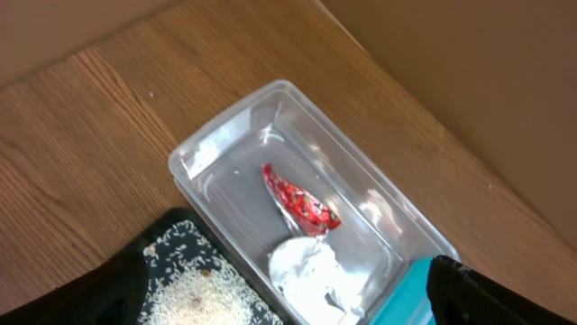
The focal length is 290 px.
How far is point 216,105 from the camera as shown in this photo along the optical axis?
46.4 centimetres

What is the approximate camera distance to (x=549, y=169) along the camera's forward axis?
0.448 metres

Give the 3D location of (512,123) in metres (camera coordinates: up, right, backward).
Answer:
(0.062, 0.346, -0.450)

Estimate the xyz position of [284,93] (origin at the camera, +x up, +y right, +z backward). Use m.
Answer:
(0.092, -0.007, -0.386)

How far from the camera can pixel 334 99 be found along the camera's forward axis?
1.682 feet

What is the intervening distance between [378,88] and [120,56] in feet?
1.447

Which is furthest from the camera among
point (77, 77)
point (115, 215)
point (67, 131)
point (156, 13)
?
point (156, 13)

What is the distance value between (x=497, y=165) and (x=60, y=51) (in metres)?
0.737

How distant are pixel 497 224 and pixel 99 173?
622 mm

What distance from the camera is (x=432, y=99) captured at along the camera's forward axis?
0.536 m

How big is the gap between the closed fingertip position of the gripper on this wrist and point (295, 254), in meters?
0.271

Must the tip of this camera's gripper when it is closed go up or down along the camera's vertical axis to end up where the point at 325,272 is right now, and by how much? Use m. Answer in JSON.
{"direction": "down", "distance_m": 0.103}

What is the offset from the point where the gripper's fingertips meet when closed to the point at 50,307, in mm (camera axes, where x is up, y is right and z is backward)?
(4, -48, 36)

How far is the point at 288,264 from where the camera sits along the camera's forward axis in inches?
13.69

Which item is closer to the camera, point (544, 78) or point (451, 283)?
point (451, 283)

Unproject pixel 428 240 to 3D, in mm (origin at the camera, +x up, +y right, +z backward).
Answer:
(-94, 170, -356)

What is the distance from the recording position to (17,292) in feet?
1.092

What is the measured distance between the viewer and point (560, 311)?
45.7 cm

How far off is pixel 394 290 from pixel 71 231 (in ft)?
1.415

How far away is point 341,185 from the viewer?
447mm

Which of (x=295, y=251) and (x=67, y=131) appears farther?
(x=67, y=131)

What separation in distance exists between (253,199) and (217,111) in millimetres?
153

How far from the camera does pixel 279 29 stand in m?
0.545

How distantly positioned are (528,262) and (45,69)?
81.5 cm

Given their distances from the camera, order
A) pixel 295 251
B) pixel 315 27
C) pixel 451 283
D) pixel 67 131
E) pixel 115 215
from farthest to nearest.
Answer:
1. pixel 315 27
2. pixel 67 131
3. pixel 115 215
4. pixel 295 251
5. pixel 451 283

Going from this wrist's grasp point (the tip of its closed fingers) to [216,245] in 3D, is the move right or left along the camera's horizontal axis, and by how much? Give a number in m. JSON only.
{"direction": "left", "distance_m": 0.096}

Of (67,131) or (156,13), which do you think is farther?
(156,13)
